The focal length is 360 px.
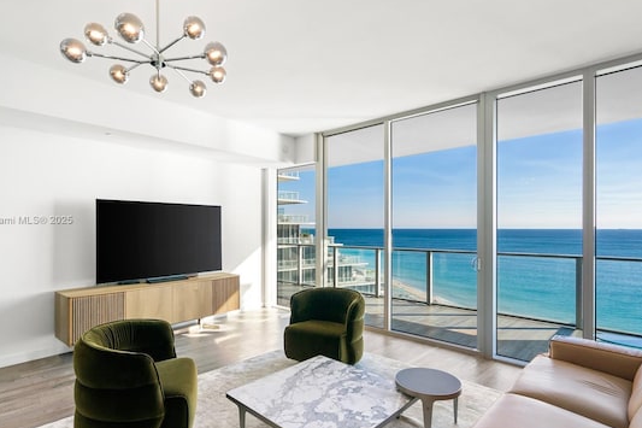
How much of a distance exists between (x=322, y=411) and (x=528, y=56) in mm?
3187

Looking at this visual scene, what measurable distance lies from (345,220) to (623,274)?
10.2ft

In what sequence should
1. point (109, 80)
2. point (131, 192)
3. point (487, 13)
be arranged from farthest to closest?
point (131, 192)
point (109, 80)
point (487, 13)

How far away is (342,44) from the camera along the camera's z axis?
2851 mm

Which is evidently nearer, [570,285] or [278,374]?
[278,374]

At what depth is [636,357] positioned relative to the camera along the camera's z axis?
231cm

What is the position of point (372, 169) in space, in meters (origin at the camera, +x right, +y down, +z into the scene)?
(0.70, -0.61, 5.02)

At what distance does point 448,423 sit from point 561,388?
30.8 inches

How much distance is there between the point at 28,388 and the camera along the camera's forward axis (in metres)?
2.89

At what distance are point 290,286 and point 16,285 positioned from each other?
149 inches

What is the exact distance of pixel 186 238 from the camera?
15.0 ft

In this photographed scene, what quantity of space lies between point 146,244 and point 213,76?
2668 millimetres

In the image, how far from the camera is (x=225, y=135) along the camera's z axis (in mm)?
4638

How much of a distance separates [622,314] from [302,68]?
382cm

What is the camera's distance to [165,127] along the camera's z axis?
3966 millimetres

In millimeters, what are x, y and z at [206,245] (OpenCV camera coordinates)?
(-1580, 433, 4828)

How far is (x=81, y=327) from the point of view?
3421 mm

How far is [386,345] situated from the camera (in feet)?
13.6

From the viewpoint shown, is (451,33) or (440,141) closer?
(451,33)

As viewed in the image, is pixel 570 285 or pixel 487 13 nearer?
pixel 487 13

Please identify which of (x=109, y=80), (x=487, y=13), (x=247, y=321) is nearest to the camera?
(x=487, y=13)

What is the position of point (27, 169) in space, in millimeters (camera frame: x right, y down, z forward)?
(-2967, -447, 3469)

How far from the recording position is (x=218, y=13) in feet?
7.93
